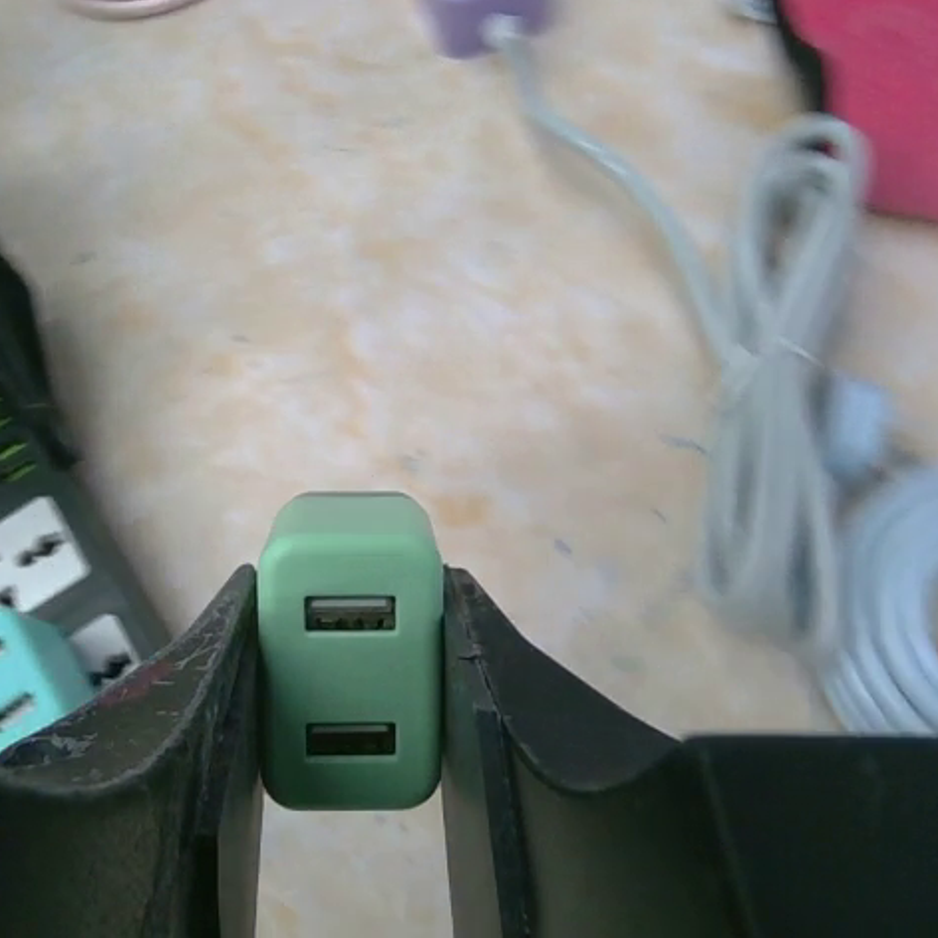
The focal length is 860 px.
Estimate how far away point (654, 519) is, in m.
0.30
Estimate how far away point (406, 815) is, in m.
0.28
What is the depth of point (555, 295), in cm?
33.1
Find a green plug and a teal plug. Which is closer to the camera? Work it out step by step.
Green plug: pixel (348, 561), depth: about 11.5 cm
Teal plug: pixel (16, 680), depth: about 23.0 cm
Comparison: 11.5 < 23.0
Closer: green plug
